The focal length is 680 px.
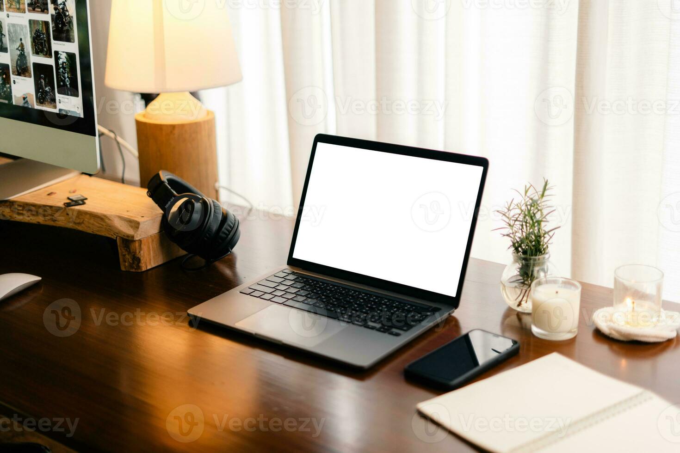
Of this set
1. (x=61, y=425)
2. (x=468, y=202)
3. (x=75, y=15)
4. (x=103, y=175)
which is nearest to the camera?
(x=61, y=425)

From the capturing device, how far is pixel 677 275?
1537 mm

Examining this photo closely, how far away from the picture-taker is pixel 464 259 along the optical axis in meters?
0.96

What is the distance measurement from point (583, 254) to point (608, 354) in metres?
0.79

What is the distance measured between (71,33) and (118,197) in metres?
0.31

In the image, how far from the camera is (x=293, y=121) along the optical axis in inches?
82.7

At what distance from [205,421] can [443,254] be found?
16.4 inches

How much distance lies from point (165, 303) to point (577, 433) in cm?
64

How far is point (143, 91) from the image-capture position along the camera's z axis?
138 cm

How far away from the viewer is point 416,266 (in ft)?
3.30

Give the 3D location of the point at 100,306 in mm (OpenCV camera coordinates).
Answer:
(-376, 125, 1068)

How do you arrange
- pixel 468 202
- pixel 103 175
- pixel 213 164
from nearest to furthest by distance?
pixel 468 202 → pixel 213 164 → pixel 103 175

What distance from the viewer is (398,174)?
1041mm

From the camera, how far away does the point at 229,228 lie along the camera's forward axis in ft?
3.94

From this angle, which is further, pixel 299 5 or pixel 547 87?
pixel 299 5

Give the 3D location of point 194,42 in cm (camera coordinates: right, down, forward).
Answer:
(-29, -37, 137)

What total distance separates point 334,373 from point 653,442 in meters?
0.36

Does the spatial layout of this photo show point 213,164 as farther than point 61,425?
Yes

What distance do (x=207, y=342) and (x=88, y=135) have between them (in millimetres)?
506

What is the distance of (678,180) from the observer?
58.6 inches

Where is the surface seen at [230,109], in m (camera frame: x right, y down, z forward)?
(-0.37, -0.40, 2.32)

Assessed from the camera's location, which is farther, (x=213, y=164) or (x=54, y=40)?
(x=213, y=164)

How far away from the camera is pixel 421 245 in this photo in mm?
1005
